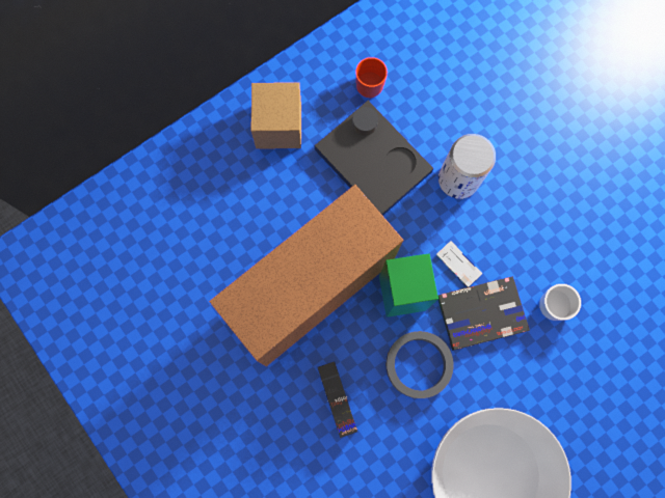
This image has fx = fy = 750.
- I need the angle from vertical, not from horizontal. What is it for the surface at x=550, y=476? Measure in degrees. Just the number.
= 27
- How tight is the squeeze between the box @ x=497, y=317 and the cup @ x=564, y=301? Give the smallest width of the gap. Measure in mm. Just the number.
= 28
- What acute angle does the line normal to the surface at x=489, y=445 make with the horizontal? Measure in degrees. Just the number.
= 90
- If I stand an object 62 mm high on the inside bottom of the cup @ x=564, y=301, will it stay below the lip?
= No.
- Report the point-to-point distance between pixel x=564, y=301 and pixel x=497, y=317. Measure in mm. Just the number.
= 111
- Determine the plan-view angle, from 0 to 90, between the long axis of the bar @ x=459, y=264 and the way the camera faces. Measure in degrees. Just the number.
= 45
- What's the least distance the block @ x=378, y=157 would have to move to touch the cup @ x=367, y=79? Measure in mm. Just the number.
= 11
